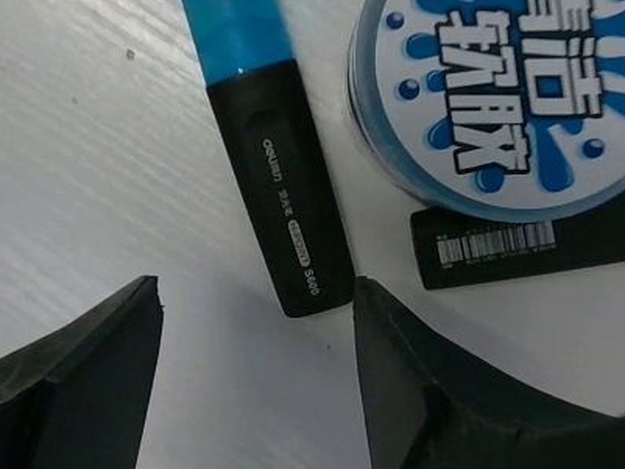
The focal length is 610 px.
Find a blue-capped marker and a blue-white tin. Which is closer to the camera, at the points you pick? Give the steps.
Blue-capped marker: pixel (256, 89), depth: about 17.0 cm
Blue-white tin: pixel (526, 55), depth: about 11.4 cm
Depths: 11.4 < 17.0
Closer: blue-white tin
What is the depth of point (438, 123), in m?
0.116
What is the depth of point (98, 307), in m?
0.122
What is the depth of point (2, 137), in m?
0.192
